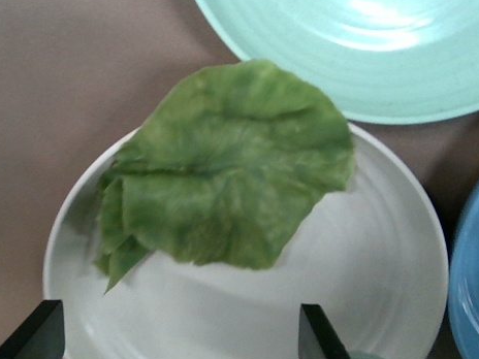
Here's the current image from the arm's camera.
gripper left of the wrinkled green lettuce? Write 1 for yes and 0 for no. 1
Could you check whether the gripper is right or left of the mint-green plate at (403, 17) in this image? left
Hey, in this wrist-cam shot, is the wrinkled green lettuce down or up from the mint-green plate at (403, 17)? down
